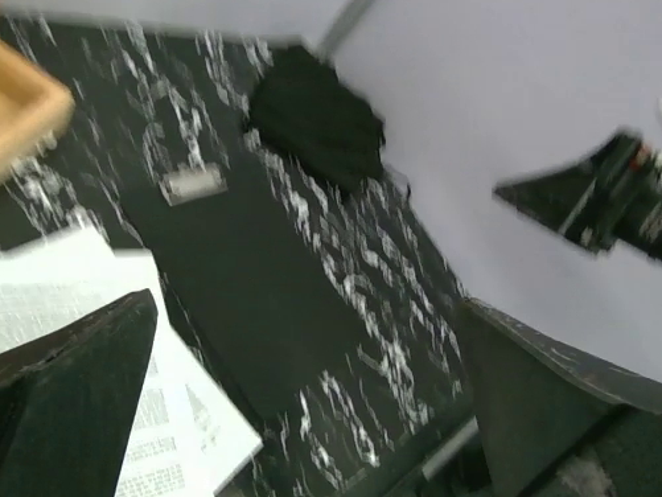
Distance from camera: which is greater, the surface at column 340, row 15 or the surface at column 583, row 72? the surface at column 340, row 15
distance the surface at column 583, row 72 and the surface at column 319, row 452 657 millimeters
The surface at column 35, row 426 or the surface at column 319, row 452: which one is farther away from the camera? the surface at column 319, row 452
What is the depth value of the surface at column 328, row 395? 611 millimeters
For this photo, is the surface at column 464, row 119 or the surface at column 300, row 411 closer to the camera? the surface at column 300, row 411
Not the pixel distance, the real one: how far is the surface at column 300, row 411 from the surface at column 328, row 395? 47 millimeters
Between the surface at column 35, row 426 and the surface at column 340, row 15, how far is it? 1050 millimeters
